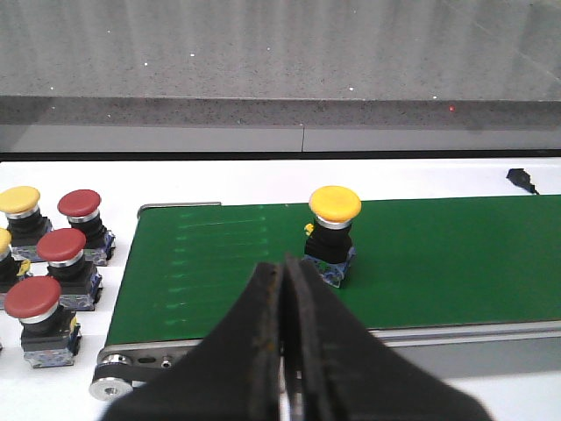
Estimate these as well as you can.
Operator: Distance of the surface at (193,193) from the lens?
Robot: 21.6 in
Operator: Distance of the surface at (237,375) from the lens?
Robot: 2.5 in
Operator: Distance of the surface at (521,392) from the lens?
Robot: 13.8 in
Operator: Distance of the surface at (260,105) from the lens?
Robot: 22.2 in
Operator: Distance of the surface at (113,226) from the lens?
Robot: 19.5 in
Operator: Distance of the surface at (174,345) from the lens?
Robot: 11.8 in
